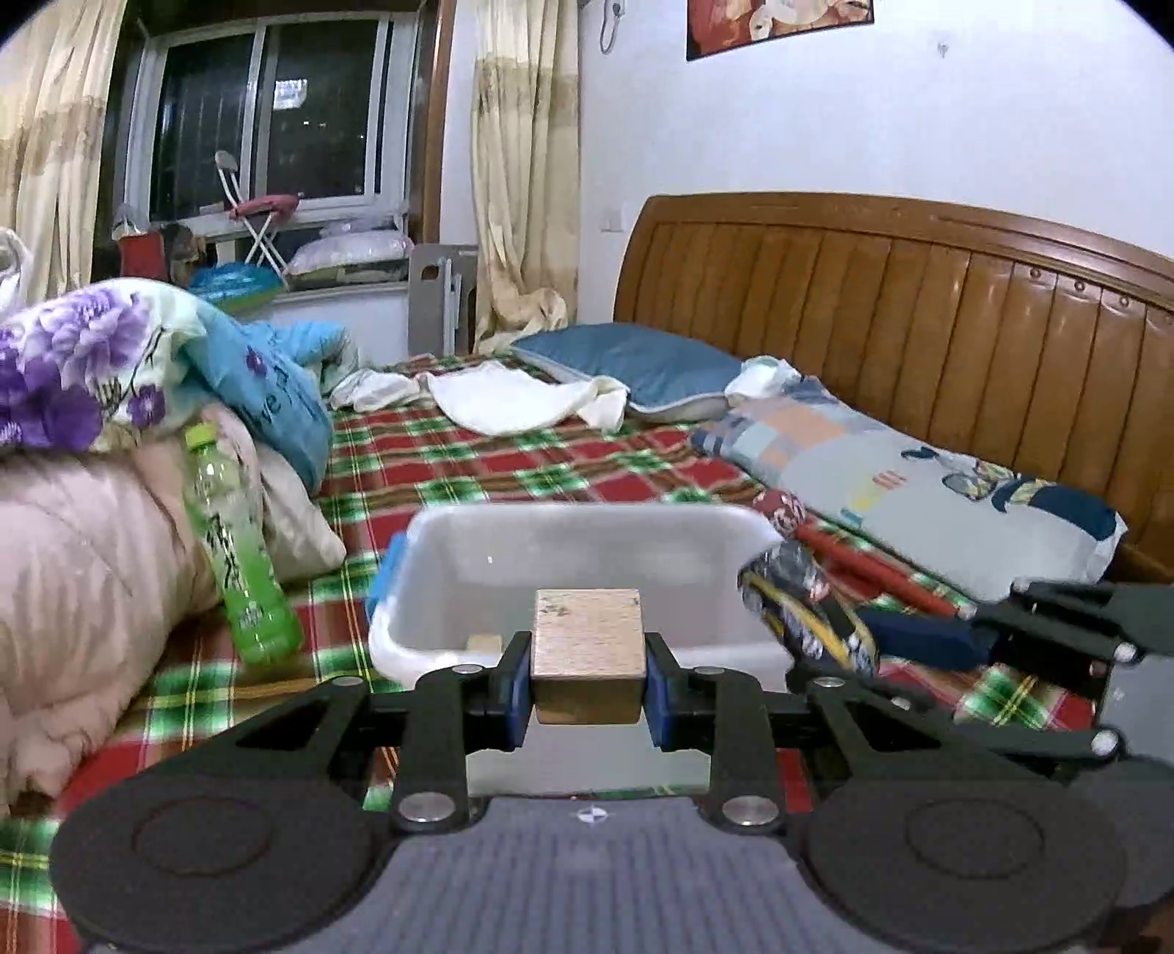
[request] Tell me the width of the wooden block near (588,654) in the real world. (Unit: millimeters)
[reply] I'd put it at 27 mm.
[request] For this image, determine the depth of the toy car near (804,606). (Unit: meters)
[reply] Depth: 0.170 m.
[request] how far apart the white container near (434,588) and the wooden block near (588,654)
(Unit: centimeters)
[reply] The distance is about 27.5 cm.
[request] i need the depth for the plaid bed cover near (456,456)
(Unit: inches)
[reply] 34.0 in, roughly.
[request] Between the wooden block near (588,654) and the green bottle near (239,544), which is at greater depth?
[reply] The green bottle, it's more distant.
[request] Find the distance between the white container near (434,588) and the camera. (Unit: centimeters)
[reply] It's 38.0 cm away.
